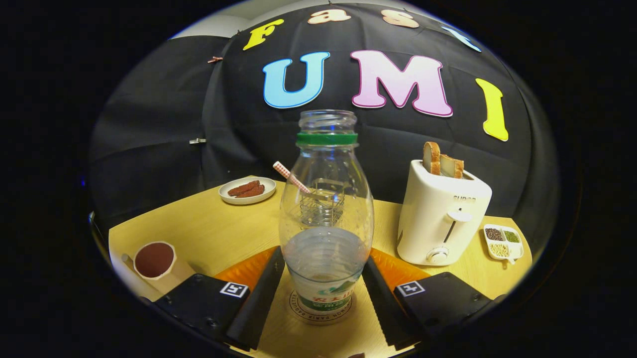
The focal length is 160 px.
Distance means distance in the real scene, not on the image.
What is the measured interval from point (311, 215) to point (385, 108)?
49.8 cm

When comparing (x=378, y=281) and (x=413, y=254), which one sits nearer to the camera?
(x=378, y=281)

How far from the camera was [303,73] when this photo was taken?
49.3 cm

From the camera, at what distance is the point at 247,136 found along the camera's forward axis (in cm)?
72.4

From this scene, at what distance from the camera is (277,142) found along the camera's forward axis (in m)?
0.653

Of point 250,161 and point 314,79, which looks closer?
point 314,79

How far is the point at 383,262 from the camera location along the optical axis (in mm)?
105

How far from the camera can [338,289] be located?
9.3 cm

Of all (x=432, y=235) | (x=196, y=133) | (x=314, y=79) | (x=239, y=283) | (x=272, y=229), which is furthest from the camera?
(x=196, y=133)

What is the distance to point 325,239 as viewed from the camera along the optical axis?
0.084 metres

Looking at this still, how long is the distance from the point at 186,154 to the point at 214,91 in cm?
50.0

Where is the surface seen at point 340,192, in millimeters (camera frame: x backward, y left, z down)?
(-82, -9, 4)

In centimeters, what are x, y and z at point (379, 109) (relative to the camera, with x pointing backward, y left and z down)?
(-43.9, -17.7, -27.5)

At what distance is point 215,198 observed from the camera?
18.75 inches

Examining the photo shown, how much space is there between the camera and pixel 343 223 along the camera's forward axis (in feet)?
0.275

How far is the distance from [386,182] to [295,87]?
1.761ft

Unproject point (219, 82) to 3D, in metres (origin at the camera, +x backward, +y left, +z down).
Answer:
(-0.684, 0.675, -0.769)

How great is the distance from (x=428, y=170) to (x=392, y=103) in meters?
0.327

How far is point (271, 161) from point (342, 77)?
0.500m

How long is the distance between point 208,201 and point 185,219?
0.133 m

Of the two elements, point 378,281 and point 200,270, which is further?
point 200,270

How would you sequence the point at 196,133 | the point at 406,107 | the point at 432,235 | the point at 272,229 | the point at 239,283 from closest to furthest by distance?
the point at 239,283, the point at 432,235, the point at 272,229, the point at 406,107, the point at 196,133

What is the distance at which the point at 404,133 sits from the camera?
435 millimetres
